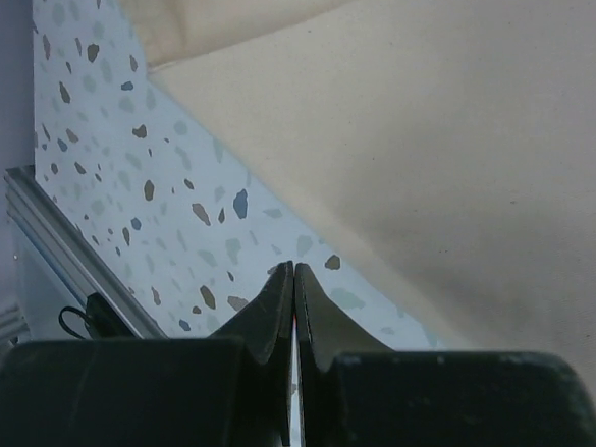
> How far is the spot at (336, 167) from me, looking through this camera?
As far as I can tell, the spot at (336, 167) is 0.207 m from the camera.
> How far from the camera would you say the spot at (43, 257) is?
The z-distance from the camera to the spot at (43, 257) is 0.507 m.
> Checking: how far is the spot at (424, 166) from my camera right now?
The spot at (424, 166) lies at roughly 0.179 m from the camera.
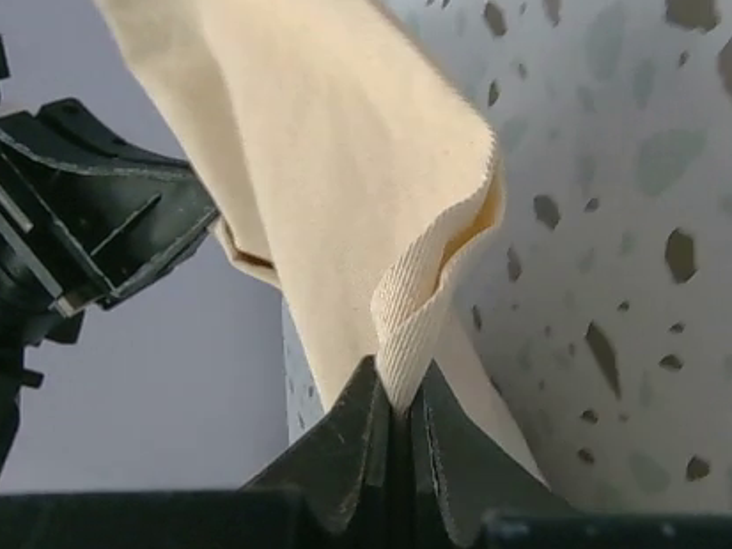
> How far is the spot at (337, 96) from me, looking through this camera?
As far as I can tell, the spot at (337, 96) is 0.156 m from the camera.
> How far from the camera would you say the spot at (461, 73) is?
The z-distance from the camera to the spot at (461, 73) is 0.346 m.
> Checking: how far is the spot at (387, 401) from my camera right now?
The spot at (387, 401) lies at roughly 0.112 m from the camera.
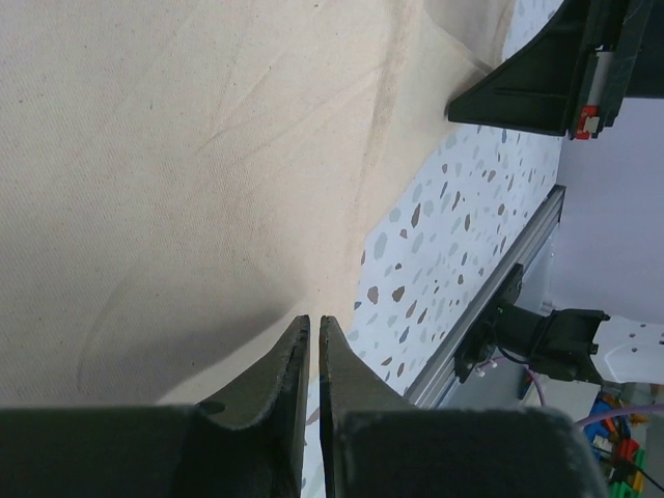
> How far is the spot at (382, 265) from me, looking through this camera?
As far as I can tell, the spot at (382, 265) is 0.316 m from the camera.
> How far from the camera would you say the spot at (211, 104) is?
The z-distance from the camera to the spot at (211, 104) is 0.153 m.
> Checking: how far is the spot at (266, 141) from my camera right now?
The spot at (266, 141) lies at roughly 0.181 m from the camera.
